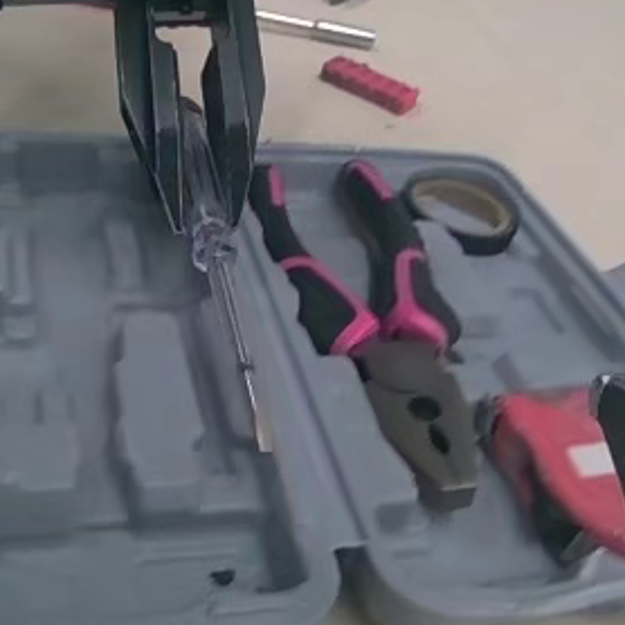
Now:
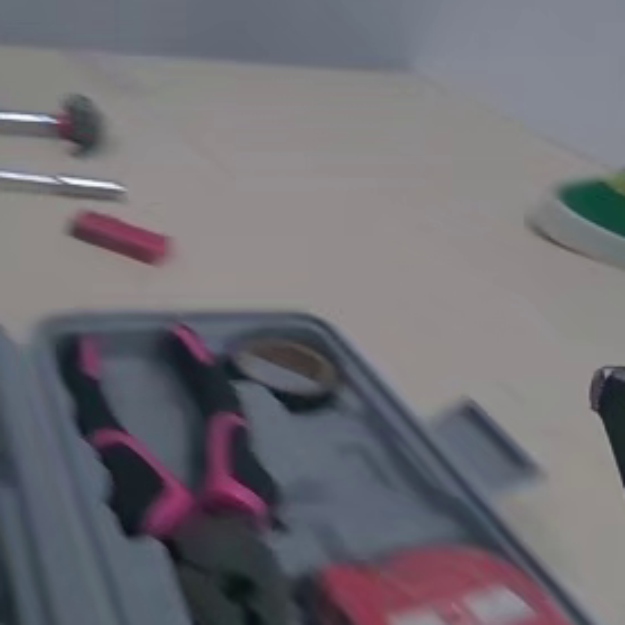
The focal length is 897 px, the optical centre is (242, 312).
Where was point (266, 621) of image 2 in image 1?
[449, 439]
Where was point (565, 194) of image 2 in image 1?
out of view
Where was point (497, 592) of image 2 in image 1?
out of view
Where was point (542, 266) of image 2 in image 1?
out of view
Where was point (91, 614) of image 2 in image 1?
[291, 406]
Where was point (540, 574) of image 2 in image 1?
out of view
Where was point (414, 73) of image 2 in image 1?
out of view
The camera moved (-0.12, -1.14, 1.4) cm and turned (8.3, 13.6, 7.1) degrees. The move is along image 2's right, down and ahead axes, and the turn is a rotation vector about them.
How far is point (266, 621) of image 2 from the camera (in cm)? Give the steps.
Same point in image 1: (449, 439)
Lens distortion: small
Without the rotation = (449, 439) rotated by (-8.3, -13.6, -7.1) degrees = (258, 556)
Disparity in y = 556 − 621 = -65 px
Pixels from centre = 556 − 312 = 244 px
Depth = (focal length × move down − pixels from centre × move ahead) / disparity = (897 × (-1.14) − 244 × 1.4) / (-65) = (-1022.58 − 341.6) / (-65) = -1364.18 / (-65) = 21.0 cm
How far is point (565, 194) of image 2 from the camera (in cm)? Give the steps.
Same point in image 1: out of view, so can't triangulate
Estimated depth ≈ 59.3 cm
